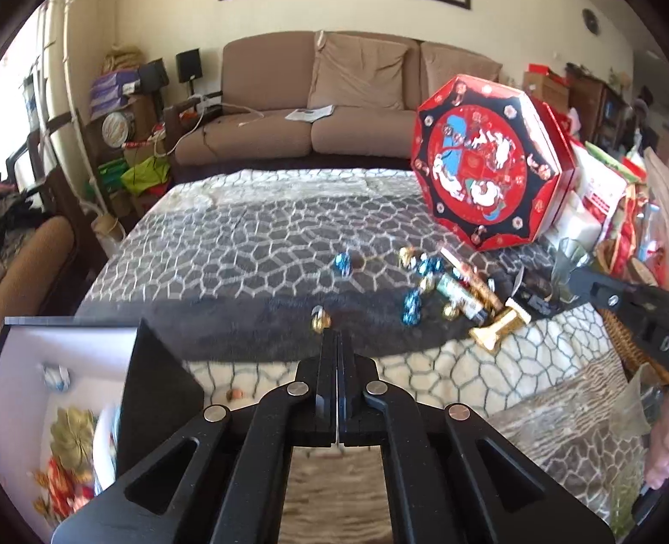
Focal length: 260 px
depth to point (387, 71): 111.3cm
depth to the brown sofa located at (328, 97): 117.1cm
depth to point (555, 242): 35.9cm
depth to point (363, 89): 114.3cm
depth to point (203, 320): 28.3cm
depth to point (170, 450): 4.6cm
